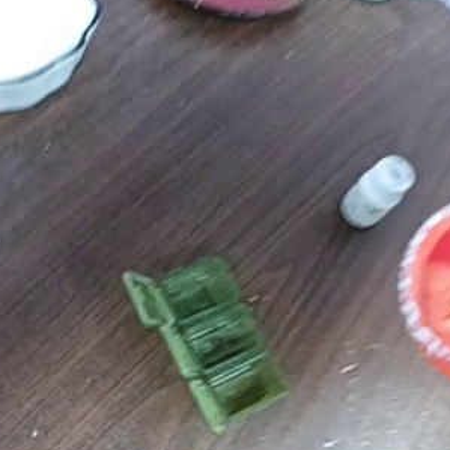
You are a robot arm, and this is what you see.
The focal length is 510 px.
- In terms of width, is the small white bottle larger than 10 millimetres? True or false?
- True
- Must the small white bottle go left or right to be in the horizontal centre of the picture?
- Left
